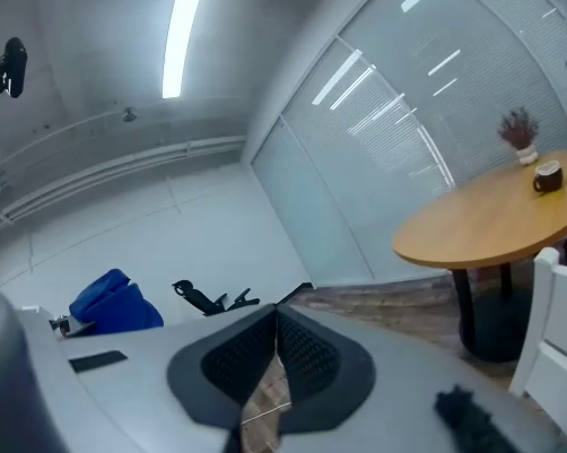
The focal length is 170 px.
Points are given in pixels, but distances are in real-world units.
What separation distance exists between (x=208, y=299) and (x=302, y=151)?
6.461 feet

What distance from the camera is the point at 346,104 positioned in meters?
1.32

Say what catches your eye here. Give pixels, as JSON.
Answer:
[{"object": "cloth", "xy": [114, 302]}]

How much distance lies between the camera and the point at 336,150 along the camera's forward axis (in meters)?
1.61

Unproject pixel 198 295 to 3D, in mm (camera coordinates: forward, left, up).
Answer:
(1556, 862, -707)

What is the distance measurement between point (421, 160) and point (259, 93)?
2.19m

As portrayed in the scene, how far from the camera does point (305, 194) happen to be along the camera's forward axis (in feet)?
7.12

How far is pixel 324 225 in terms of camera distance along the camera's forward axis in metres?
2.12

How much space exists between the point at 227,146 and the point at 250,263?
1.93 m

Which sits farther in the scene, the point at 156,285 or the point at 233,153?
the point at 233,153

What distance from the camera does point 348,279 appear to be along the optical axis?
2137mm

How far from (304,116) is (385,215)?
4.481ft

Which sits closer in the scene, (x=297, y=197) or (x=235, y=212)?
(x=297, y=197)

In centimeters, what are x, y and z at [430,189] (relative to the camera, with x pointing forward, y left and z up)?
(110.4, -118.8, 29.1)

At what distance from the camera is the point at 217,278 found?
2.24 meters

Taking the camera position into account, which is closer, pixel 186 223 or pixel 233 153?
pixel 186 223

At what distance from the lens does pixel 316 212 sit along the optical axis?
2.14 metres

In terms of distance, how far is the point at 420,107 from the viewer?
0.91 m
